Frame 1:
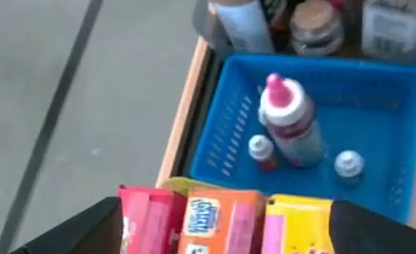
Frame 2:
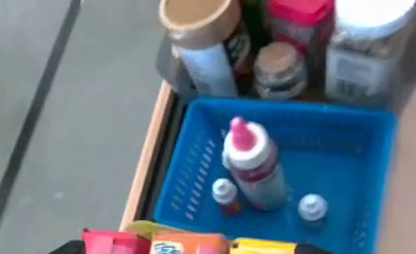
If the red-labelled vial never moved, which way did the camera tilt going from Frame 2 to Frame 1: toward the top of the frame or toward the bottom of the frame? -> toward the bottom of the frame
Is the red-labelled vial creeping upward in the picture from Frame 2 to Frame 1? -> yes
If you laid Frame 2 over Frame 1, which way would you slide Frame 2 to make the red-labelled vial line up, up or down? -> up
